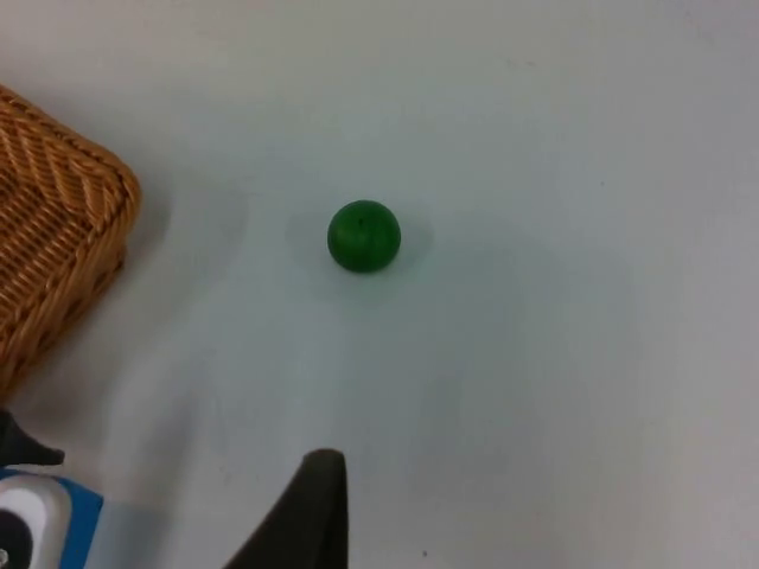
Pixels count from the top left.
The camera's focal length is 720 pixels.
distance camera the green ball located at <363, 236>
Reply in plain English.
Seen from the camera, the green ball located at <363, 236> lies at a depth of 42.2 centimetres.
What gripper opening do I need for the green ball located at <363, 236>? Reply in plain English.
The width across the green ball located at <363, 236> works out to 4.3 centimetres.
